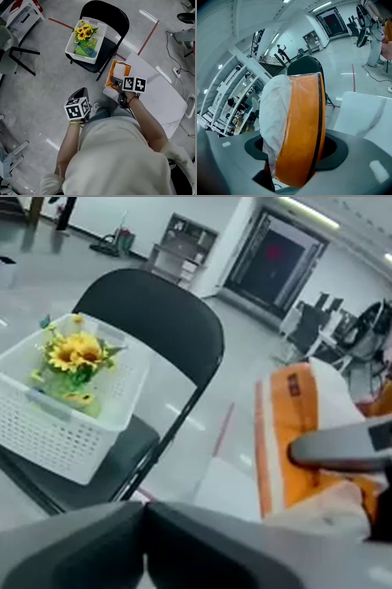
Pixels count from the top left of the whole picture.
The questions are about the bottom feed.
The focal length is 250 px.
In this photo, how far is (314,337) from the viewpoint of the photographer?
3305mm

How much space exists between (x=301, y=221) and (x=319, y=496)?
22.370 ft

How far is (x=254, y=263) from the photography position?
5851 millimetres

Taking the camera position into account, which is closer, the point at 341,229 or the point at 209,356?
the point at 209,356

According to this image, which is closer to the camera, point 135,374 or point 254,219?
point 135,374

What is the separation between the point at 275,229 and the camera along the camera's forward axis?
541.6 centimetres

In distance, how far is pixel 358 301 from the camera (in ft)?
17.34

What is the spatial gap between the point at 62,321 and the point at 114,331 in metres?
0.14

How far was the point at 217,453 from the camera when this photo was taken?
58.30 inches

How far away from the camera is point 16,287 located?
1.77 metres

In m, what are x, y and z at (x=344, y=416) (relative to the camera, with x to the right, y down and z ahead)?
(0.125, 0.020, 0.206)

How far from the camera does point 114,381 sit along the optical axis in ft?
2.25

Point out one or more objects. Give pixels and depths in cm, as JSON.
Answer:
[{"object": "white basket", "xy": [66, 418], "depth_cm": 35.4}, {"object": "black folding chair", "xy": [157, 326], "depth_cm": 64.8}]

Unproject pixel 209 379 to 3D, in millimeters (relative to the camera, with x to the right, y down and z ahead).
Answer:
(34, -33, 639)

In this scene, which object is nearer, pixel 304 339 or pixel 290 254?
pixel 304 339

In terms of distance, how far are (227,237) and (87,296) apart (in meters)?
4.24

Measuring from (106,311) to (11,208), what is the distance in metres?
4.38

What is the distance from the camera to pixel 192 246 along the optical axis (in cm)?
379.3
